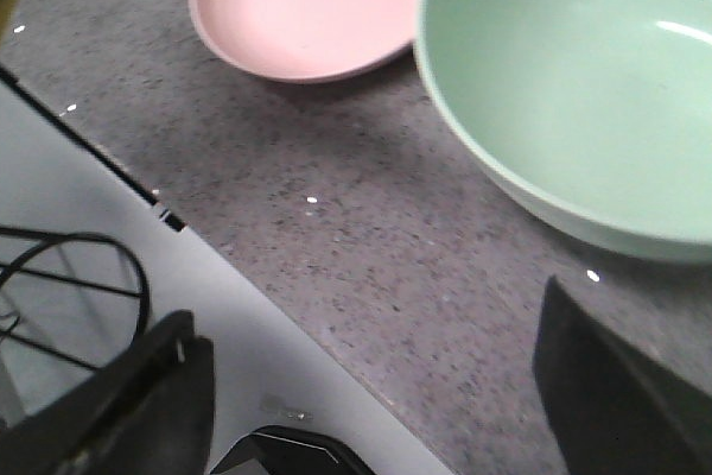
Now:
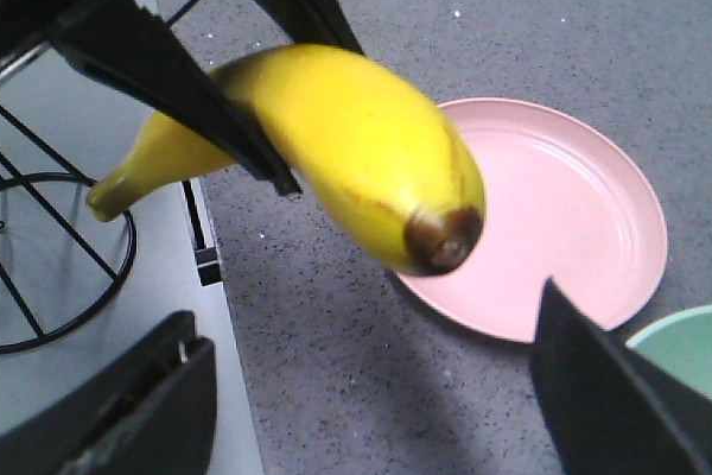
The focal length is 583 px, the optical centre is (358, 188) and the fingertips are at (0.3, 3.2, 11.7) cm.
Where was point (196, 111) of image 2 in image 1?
out of view
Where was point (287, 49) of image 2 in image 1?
out of view
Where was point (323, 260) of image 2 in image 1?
[209, 113]
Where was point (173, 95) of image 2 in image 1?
out of view
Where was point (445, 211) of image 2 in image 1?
out of view
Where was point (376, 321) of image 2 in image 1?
[279, 127]
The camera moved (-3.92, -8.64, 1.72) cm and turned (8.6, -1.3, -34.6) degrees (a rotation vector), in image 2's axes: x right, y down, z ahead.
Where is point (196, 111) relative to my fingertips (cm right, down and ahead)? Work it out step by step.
Match in image 1: out of view, so can't triangulate
Estimated depth ~ 17.4 cm
Right of the camera = (x - centre x) * depth / focal length = (196 - 358) * 17.4 / 583 = -4.8 cm
Down from the camera = (y - centre y) * depth / focal length = (111 - 188) * 17.4 / 583 = -2.3 cm
Offset = (right, down, depth) - fingertips = (-4.8, -2.3, 17.4) - (0.3, 3.2, 11.7) = (-5.1, -5.5, 5.7) cm
Between the fingers? no
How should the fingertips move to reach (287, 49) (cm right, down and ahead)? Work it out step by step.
Match in image 1: out of view, so can't triangulate
Estimated depth ~ 18.8 cm
Right of the camera = (x - centre x) * depth / focal length = (287 - 358) * 18.8 / 583 = -2.3 cm
Down from the camera = (y - centre y) * depth / focal length = (49 - 188) * 18.8 / 583 = -4.5 cm
Offset = (right, down, depth) - fingertips = (-2.3, -4.5, 18.8) - (0.3, 3.2, 11.7) = (-2.6, -7.7, 7.1) cm
Between the fingers? no
